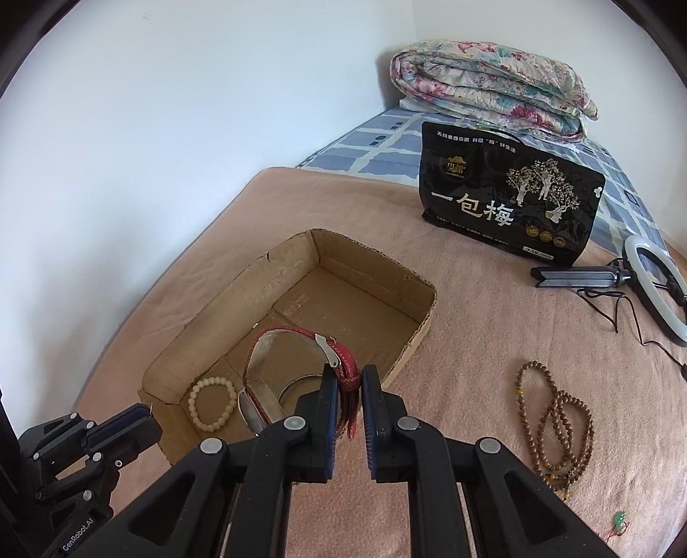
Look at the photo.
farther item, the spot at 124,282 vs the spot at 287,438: The spot at 124,282.
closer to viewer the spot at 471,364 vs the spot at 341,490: The spot at 341,490.
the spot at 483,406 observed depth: 20.1 cm.
